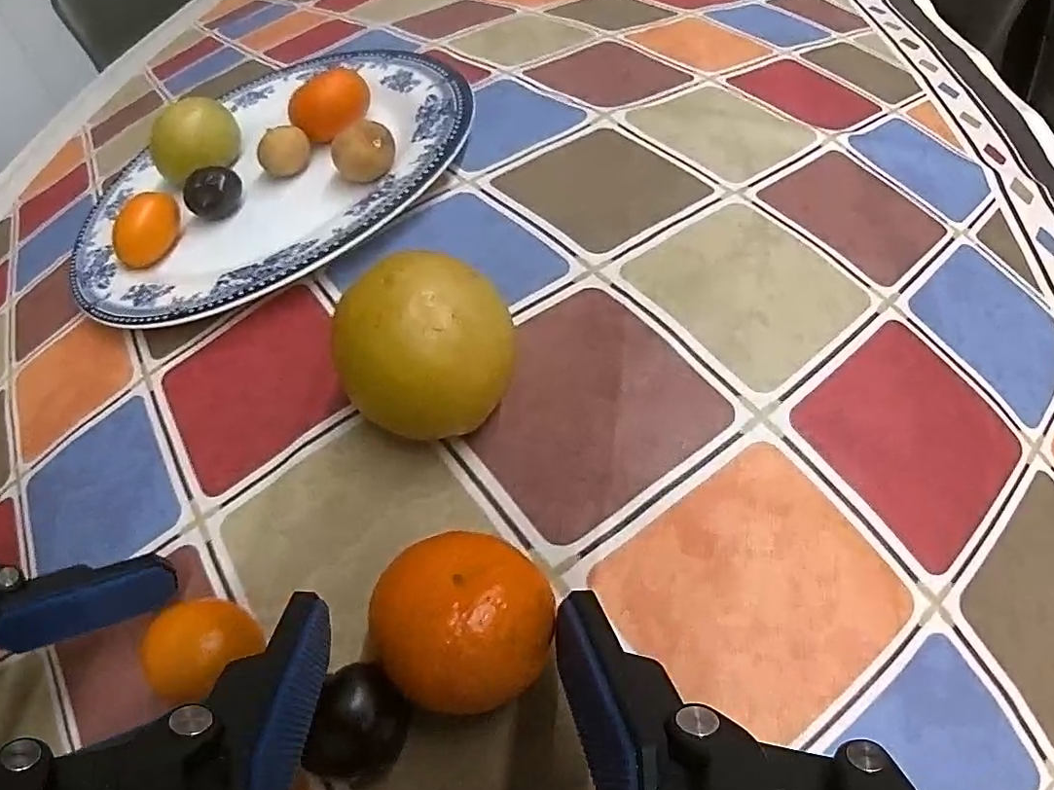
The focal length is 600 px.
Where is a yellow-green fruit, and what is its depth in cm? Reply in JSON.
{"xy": [419, 331], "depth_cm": 14.2}
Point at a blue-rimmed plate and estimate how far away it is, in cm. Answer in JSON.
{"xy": [295, 225], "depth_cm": 23.8}
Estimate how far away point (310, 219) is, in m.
0.237
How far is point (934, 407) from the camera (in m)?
0.142
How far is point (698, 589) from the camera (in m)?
0.137
